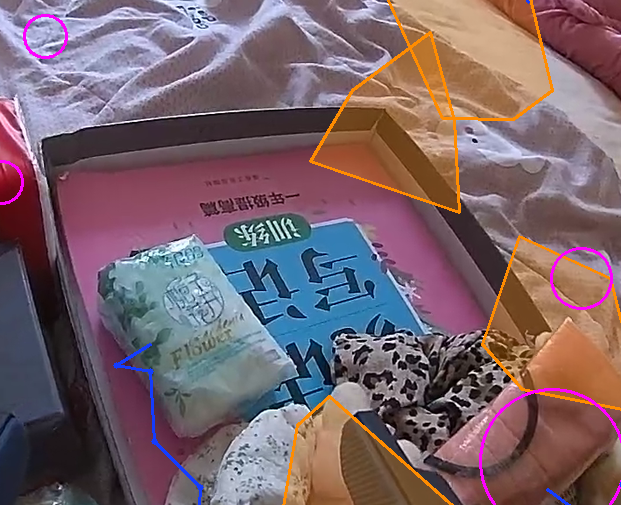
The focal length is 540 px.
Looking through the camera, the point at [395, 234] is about 12.7 in away.
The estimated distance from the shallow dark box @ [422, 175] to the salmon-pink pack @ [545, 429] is 8.0 in.
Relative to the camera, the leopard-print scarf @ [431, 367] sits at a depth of 8.9 in.
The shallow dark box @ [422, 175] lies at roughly 13.4 in from the camera.
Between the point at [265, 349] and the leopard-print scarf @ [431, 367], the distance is 2.9 in.
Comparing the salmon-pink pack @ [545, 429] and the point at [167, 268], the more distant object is the point at [167, 268].
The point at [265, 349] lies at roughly 8.3 in from the camera.
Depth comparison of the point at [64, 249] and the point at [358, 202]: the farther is the point at [358, 202].
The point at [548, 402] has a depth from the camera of 6.7 in.
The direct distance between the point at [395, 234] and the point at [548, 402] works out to 6.6 in.
